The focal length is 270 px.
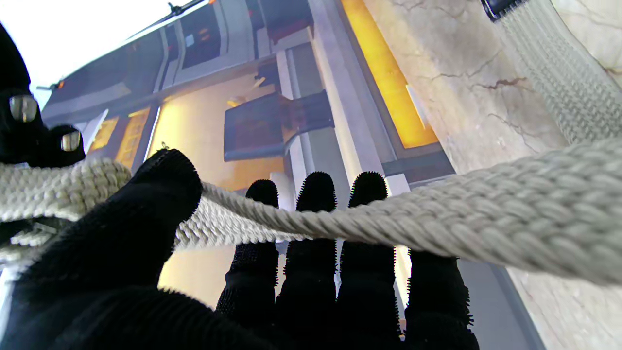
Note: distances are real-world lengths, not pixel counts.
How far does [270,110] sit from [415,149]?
332 millimetres

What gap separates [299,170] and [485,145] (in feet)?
1.01

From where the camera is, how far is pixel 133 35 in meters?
0.97

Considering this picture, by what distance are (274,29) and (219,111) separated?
0.33m

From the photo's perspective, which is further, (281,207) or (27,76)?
(281,207)

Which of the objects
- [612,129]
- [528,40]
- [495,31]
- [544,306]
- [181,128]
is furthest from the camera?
[181,128]

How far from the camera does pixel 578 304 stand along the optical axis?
24.7 cm

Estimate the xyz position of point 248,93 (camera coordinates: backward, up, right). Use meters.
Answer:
(-0.679, 0.231, -0.142)

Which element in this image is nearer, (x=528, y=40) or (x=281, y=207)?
(x=528, y=40)

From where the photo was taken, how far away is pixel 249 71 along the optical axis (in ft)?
2.37

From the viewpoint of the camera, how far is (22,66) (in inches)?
6.96

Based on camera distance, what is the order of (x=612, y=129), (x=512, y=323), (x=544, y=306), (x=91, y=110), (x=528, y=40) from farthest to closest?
(x=91, y=110), (x=512, y=323), (x=544, y=306), (x=528, y=40), (x=612, y=129)

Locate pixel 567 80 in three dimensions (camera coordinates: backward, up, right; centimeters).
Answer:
(-18.9, 7.5, 19.1)

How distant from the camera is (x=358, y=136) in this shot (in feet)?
1.76

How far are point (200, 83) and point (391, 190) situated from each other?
606 mm

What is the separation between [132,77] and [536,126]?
41.03 inches

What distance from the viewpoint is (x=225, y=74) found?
2.447ft

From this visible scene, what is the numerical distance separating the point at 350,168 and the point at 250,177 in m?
0.20

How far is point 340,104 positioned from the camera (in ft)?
1.93

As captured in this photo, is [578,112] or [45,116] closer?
[578,112]

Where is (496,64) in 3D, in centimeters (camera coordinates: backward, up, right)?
(-26.5, 12.0, 19.4)

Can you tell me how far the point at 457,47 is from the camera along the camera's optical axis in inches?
12.84

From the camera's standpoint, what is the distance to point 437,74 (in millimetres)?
412
